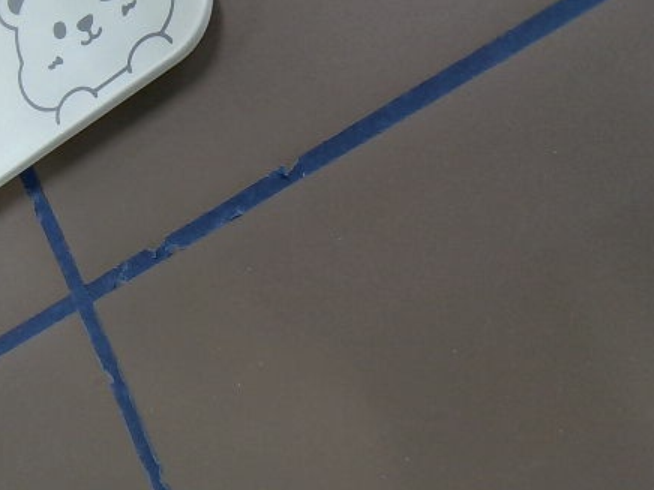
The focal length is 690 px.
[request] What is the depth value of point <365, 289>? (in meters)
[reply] Roughly 0.315 meters.
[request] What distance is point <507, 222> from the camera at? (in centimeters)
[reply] Roughly 29.9 centimeters.
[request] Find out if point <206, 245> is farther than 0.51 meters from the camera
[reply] Nope.
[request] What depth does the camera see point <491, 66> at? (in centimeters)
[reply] Roughly 30.3 centimeters.
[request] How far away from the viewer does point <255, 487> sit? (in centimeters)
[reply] Roughly 32.7 centimeters.
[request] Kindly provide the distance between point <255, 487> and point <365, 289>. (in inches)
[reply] Roughly 4.3 inches.
